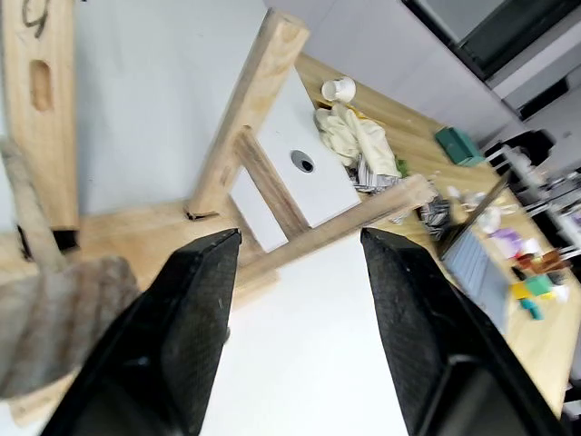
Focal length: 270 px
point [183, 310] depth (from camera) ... 59 mm
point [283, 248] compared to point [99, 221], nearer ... Point [283, 248]
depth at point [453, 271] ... 644 mm
